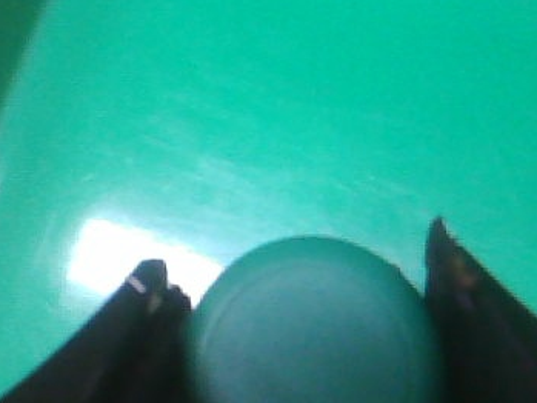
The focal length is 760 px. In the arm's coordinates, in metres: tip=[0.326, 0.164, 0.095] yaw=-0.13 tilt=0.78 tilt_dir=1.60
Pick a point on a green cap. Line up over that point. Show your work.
Green cap: at (314, 373)
Spot straight below the gripper: (306, 310)
Offset right in the picture ≈ 0.004 m
Offset up in the picture ≈ -0.011 m
Picture right, in the arm's axes = (cos(yaw), sin(yaw)) = (cos(-0.13), sin(-0.13)) = (0.992, -0.130)
Picture up, in the arm's axes = (-sin(yaw), cos(yaw)) = (0.130, 0.992)
Move = offset right * picture right + offset up * picture up = 0.004 * (0.992, -0.130) + (-0.011) * (0.130, 0.992) = (0.003, -0.011) m
Target = tip + move = (0.326, 0.164) + (0.003, -0.011) = (0.329, 0.153) m
Distance to move = sqrt(0.003^2 + (-0.011)^2) = 0.011 m
Lined up already (within 0.02 m)? 0.011 < 0.02, so yes
